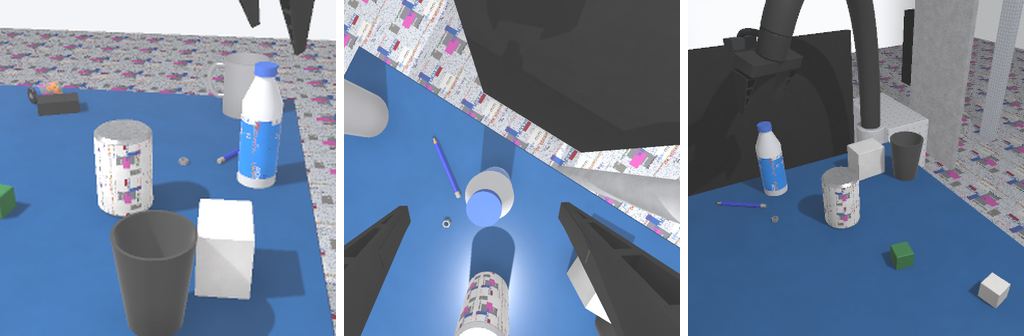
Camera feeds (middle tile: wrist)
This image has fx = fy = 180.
Which of the nut and the bottle has the smaller distance to the fingertips?

bottle

Is the target, the pencil, left or right of where the fingers are?

left

I want to touch the can. How should I move, in my own frame? Use inches.

0.0 left; 8.1 down; 2.2 forward

